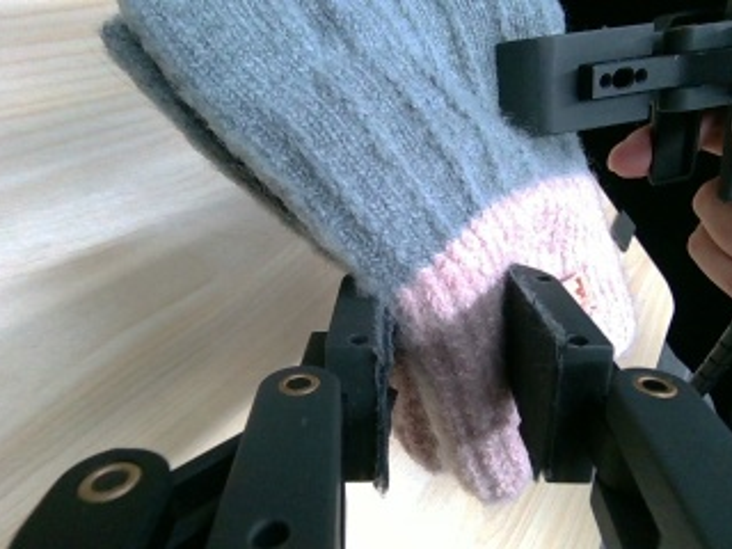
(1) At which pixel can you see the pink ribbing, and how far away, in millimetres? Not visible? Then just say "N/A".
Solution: (467, 344), 90 millimeters
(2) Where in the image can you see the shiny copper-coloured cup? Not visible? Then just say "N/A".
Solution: N/A
